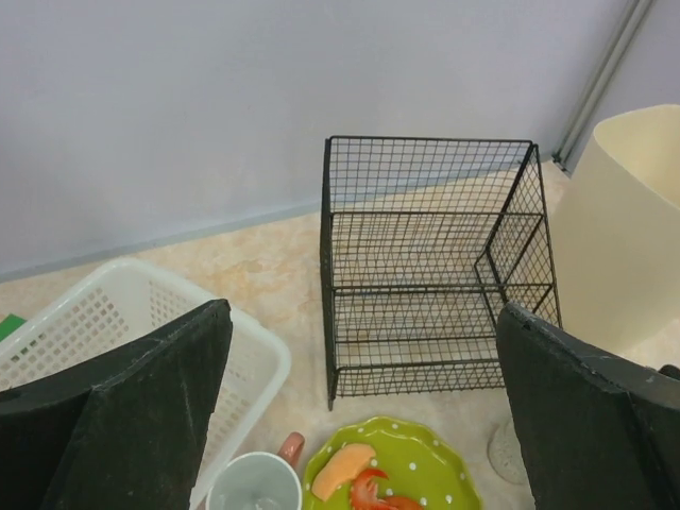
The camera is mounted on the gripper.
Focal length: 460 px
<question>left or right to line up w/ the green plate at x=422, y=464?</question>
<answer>It's right for the green plate at x=422, y=464.</answer>
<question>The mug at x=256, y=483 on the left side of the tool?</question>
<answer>yes</answer>
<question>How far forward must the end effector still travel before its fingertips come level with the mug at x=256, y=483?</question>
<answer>Roughly 3.6 cm ahead of the tips.</answer>
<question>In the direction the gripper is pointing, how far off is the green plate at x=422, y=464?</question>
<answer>Around 7.1 cm forward.</answer>
